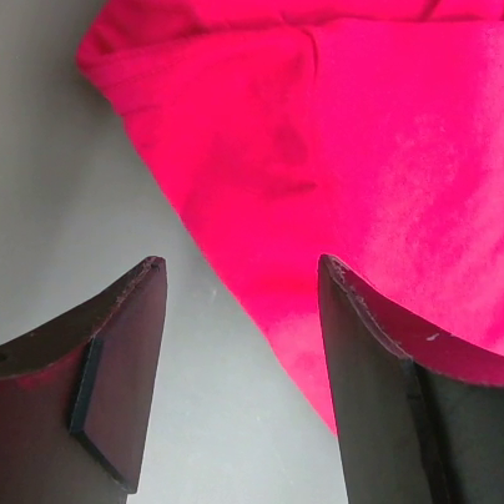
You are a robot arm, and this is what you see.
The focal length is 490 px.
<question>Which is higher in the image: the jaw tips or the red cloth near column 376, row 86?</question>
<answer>the red cloth near column 376, row 86</answer>
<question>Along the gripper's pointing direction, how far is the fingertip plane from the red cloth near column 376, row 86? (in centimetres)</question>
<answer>6</answer>
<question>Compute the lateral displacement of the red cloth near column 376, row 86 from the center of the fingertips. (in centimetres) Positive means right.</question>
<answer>+5</answer>
